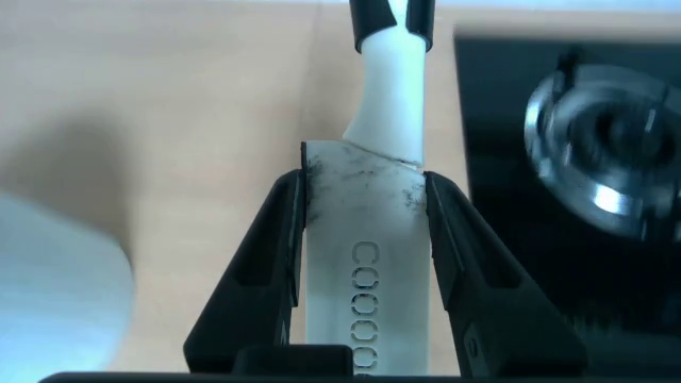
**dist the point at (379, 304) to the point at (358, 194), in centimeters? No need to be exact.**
Around 4 cm.

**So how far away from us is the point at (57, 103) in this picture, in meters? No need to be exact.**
Its depth is about 0.47 m.

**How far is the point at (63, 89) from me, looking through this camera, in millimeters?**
Its depth is about 483 mm.

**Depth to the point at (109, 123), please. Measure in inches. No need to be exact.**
Its depth is about 18 in.

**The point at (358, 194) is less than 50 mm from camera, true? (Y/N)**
N

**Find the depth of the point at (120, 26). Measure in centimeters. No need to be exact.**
The camera is 54 cm from the point at (120, 26).

